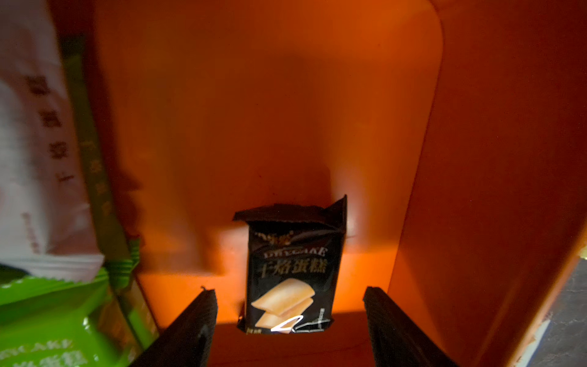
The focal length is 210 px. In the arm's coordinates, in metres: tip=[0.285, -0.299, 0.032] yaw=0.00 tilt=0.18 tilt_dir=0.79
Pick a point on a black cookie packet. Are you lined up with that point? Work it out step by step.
Black cookie packet: at (290, 273)
Going straight down, the gripper lands at: (291, 294)
Offset right in the picture ≈ 0.000 m
Offset up in the picture ≈ 0.011 m
Picture right, in the arm's axes = (cos(yaw), sin(yaw)) = (cos(0.00), sin(0.00)) = (1.000, 0.000)
Picture up, in the arm's axes = (-sin(yaw), cos(yaw)) = (0.000, 1.000)
Move = offset right * picture right + offset up * picture up = 0.000 * (1.000, 0.000) + 0.011 * (0.000, 1.000) = (0.000, 0.011) m
Target = tip + move = (0.285, -0.299) + (0.000, 0.011) = (0.285, -0.288) m
Length of the move = sqrt(0.000^2 + 0.011^2) = 0.011 m
Lined up (within 0.02 m)? 0.011 < 0.02, so yes
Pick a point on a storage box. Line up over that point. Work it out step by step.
Storage box: at (476, 159)
Going straight down, the gripper lands at: (291, 294)
Offset right in the picture ≈ 0.062 m
Offset up in the picture ≈ 0.062 m
Picture right, in the arm's axes = (cos(yaw), sin(yaw)) = (cos(0.00), sin(0.00)) = (1.000, 0.000)
Picture up, in the arm's axes = (-sin(yaw), cos(yaw)) = (0.000, 1.000)
Move = offset right * picture right + offset up * picture up = 0.062 * (1.000, 0.000) + 0.062 * (0.000, 1.000) = (0.062, 0.062) m
Target = tip + move = (0.285, -0.299) + (0.062, 0.062) = (0.347, -0.237) m
Length of the move = sqrt(0.062^2 + 0.062^2) = 0.088 m
Lined up to begin with (within 0.02 m)? 0.088 >= 0.02, so no
